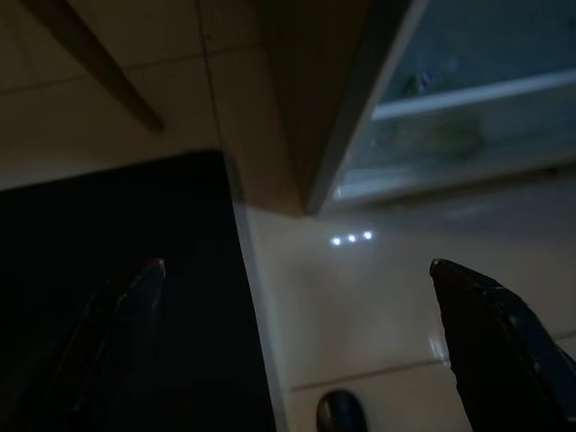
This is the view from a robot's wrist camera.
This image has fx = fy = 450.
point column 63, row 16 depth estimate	46.5 cm.
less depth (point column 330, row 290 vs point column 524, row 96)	Point column 524, row 96.
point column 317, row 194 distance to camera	56.8 cm.
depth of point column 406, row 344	66.3 cm.
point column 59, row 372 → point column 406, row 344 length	65.3 cm.
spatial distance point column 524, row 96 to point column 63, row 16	48.7 cm.
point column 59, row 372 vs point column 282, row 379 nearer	Point column 59, row 372.
